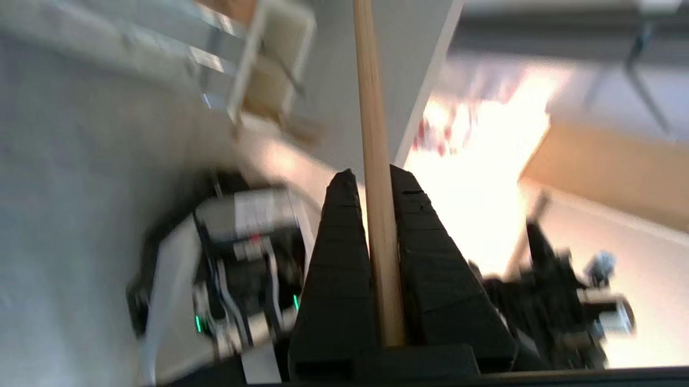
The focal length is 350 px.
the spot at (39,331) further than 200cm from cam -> no
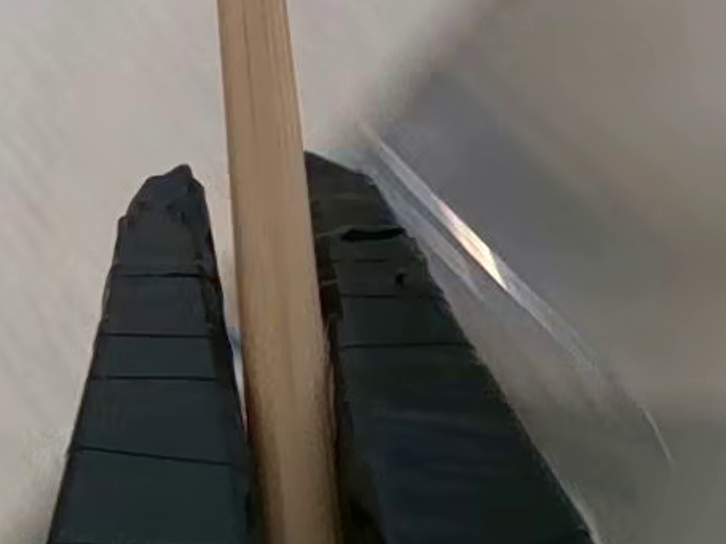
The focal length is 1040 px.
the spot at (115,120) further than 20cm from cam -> yes
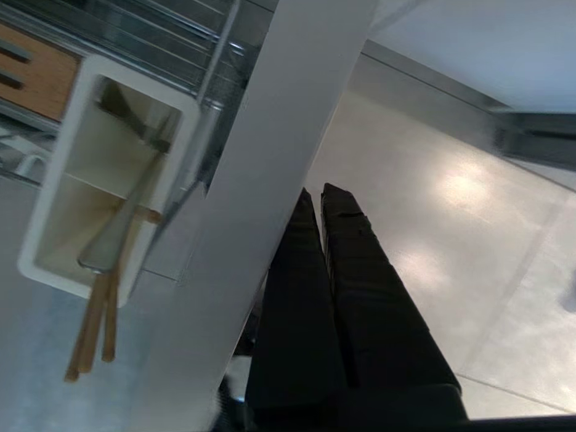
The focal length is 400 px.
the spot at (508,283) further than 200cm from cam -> no
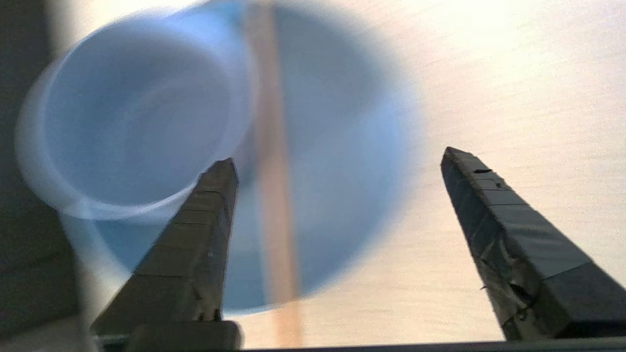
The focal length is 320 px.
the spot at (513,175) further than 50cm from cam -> no
